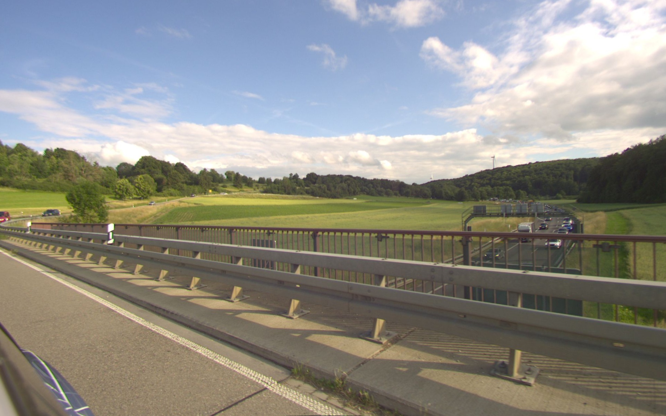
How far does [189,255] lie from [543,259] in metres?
7.28

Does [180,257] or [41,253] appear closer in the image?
[180,257]

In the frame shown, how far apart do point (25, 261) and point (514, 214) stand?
50.0 meters

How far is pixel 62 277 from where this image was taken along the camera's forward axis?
8.48 m

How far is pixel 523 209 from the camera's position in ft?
154

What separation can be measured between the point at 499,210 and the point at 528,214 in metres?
3.82

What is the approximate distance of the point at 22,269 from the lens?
10195mm

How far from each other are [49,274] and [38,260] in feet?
11.9

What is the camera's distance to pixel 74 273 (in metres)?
8.54

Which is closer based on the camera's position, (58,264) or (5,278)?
(5,278)

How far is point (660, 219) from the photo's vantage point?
6727 centimetres

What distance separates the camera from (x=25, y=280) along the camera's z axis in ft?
26.7

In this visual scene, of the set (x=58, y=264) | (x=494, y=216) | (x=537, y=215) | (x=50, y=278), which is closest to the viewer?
(x=50, y=278)

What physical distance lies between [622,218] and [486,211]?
50776 mm

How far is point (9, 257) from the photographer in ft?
46.9

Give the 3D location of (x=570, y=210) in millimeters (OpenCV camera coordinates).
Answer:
(30145, 447, 42923)

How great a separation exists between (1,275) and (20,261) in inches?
168

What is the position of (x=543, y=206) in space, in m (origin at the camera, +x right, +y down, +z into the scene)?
(28.29, 0.00, 45.34)

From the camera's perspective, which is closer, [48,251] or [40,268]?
[40,268]

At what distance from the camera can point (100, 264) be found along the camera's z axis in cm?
975

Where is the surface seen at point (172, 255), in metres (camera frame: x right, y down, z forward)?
(-3.97, 1.22, 8.87)

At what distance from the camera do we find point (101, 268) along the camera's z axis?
348 inches

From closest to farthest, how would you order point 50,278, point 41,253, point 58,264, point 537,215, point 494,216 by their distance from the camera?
point 50,278 < point 58,264 < point 41,253 < point 537,215 < point 494,216
